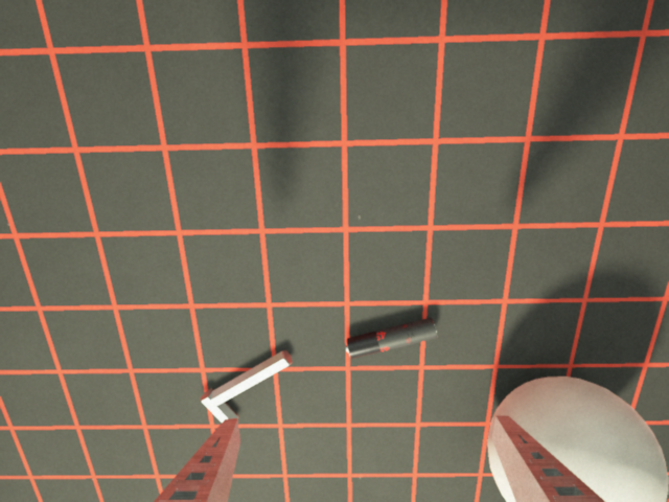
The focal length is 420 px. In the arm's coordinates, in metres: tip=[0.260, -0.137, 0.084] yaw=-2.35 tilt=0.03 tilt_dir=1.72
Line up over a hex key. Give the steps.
Hex key: at (243, 384)
Going straight down, the gripper lands at: (358, 323)
Offset right in the picture: about -0.061 m
Offset up in the picture: about -0.032 m
Picture right, in the arm's axes = (cos(yaw), sin(yaw)) = (cos(-2.35), sin(-2.35)) = (-0.703, -0.711)
Picture up, in the arm's axes = (-sin(yaw), cos(yaw)) = (0.711, -0.703)
Move = offset right * picture right + offset up * picture up = -0.061 * (-0.703, -0.711) + (-0.032) * (0.711, -0.703) = (0.020, 0.066) m
Goal = tip + move = (0.260, -0.137) + (0.020, 0.066) = (0.280, -0.071) m
Length of the move = sqrt(0.020^2 + 0.066^2) = 0.069 m
Lined up before moving (within 0.02 m)? 0.069 >= 0.02, so no
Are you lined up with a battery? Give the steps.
Battery: at (391, 338)
Going straight down, the gripper lands at: (358, 323)
Offset right in the picture: about 0.016 m
Offset up in the picture: about -0.003 m
Picture right, in the arm's axes = (cos(yaw), sin(yaw)) = (cos(-2.35), sin(-2.35)) = (-0.703, -0.711)
Picture up, in the arm's axes = (-sin(yaw), cos(yaw)) = (0.711, -0.703)
Move = offset right * picture right + offset up * picture up = 0.016 * (-0.703, -0.711) + (-0.003) * (0.711, -0.703) = (-0.013, -0.009) m
Goal = tip + move = (0.260, -0.137) + (-0.013, -0.009) = (0.247, -0.146) m
Length of the move = sqrt((-0.013)^2 + (-0.009)^2) = 0.016 m
Lined up (within 0.02 m)? 0.016 < 0.02, so yes
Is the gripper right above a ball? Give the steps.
Ball: at (587, 438)
Going straight down, the gripper lands at: (358, 323)
Offset right in the picture: about 0.090 m
Offset up in the picture: about -0.021 m
Picture right, in the arm's axes = (cos(yaw), sin(yaw)) = (cos(-2.35), sin(-2.35)) = (-0.703, -0.711)
Picture up, in the arm's axes = (-sin(yaw), cos(yaw)) = (0.711, -0.703)
Move = offset right * picture right + offset up * picture up = 0.090 * (-0.703, -0.711) + (-0.021) * (0.711, -0.703) = (-0.078, -0.049) m
Goal = tip + move = (0.260, -0.137) + (-0.078, -0.049) = (0.182, -0.186) m
Length of the move = sqrt((-0.078)^2 + (-0.049)^2) = 0.092 m
Lined up (within 0.02 m)? 0.092 >= 0.02, so no
